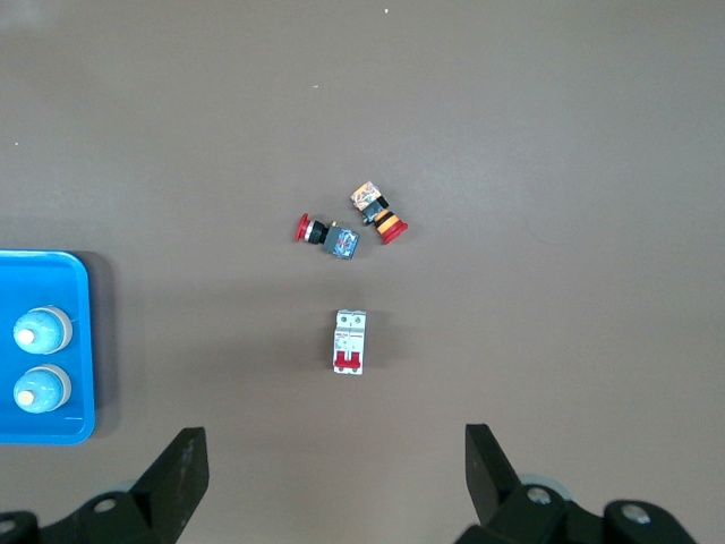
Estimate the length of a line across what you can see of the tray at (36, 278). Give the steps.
Real span ≈ 26.2 cm
Edges: (47, 251), (47, 443)
Span in the image = 443 - 251 = 192 px
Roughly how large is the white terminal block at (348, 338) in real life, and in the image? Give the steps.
Real span ≈ 7.6 cm
Edges: (347, 373), (350, 310)
Span in the image = √((350 - 347)² + (373 - 310)²) = 63 px
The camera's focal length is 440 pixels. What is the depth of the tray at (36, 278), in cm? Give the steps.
Depth = focal length · real span / span in the image = 440 · 26.2 / 192 = 60.0 cm
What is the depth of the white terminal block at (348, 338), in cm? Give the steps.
Depth = focal length · real span / span in the image = 440 · 7.6 / 63 = 53.1 cm
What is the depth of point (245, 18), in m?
0.551
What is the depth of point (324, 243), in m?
0.551
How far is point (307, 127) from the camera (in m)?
0.563
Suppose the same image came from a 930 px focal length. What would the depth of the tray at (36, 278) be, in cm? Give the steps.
Depth = focal length · real span / span in the image = 930 · 26.2 / 192 = 126.9 cm
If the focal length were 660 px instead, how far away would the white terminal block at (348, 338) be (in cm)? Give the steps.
Depth = focal length · real span / span in the image = 660 · 7.6 / 63 = 79.6 cm
